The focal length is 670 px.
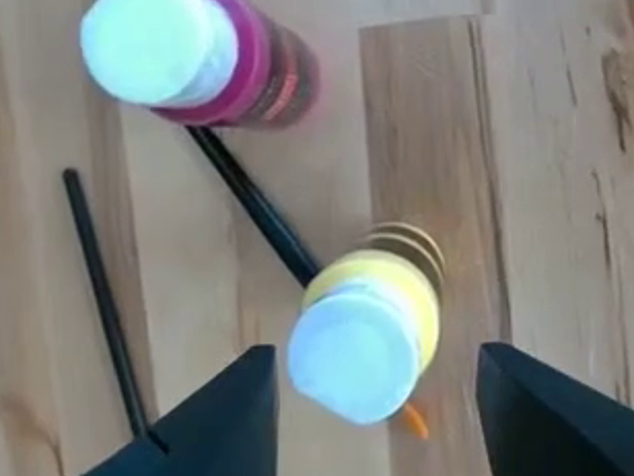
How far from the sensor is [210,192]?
240mm

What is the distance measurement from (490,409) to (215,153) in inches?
6.33

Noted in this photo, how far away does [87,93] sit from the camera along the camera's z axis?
0.245 metres

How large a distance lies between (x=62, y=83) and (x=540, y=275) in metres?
0.183

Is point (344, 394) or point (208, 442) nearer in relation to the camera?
point (208, 442)

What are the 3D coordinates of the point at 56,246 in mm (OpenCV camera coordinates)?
(-100, 3, 256)

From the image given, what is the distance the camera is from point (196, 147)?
0.783 feet

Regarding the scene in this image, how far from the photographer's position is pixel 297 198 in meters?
0.233

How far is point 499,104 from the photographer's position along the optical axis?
0.707ft

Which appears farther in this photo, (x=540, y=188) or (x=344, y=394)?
(x=540, y=188)

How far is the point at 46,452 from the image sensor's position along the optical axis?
0.270 m

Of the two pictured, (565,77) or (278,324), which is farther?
(278,324)

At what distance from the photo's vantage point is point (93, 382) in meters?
0.261

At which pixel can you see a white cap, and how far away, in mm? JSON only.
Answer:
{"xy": [355, 330], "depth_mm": 132}

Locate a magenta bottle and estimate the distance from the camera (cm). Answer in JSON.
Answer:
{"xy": [194, 52], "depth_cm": 13.3}

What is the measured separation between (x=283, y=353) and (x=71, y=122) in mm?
116

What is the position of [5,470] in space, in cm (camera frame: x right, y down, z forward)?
(-13.0, 9.7, 27.6)

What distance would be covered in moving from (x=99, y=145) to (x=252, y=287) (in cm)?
7.7

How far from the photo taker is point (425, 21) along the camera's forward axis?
0.712 feet
